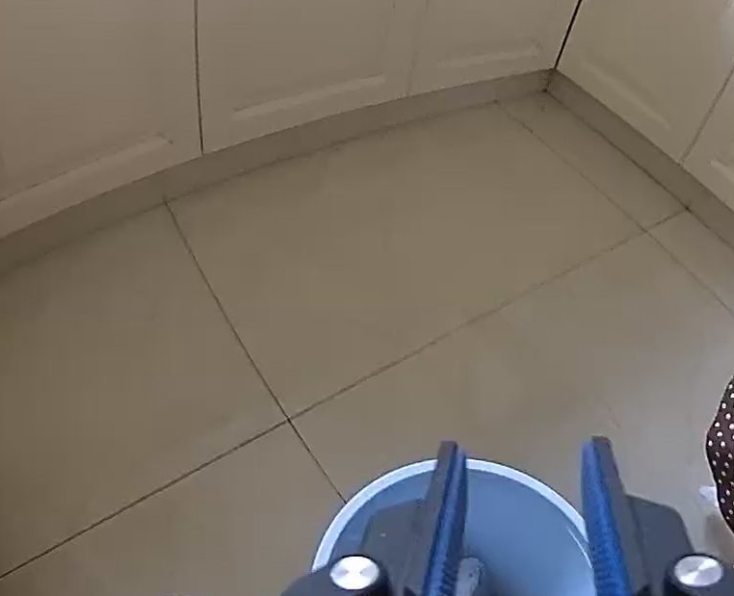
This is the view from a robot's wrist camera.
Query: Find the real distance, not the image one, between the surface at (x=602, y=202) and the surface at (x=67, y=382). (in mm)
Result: 1020 mm
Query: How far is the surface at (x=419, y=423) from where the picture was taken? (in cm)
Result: 78.9 cm
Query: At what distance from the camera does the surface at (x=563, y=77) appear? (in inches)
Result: 51.4 in
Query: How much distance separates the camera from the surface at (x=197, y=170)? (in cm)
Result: 99.7 cm
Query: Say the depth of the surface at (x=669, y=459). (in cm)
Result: 76.4 cm
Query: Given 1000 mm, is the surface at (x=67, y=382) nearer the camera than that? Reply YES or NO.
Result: YES
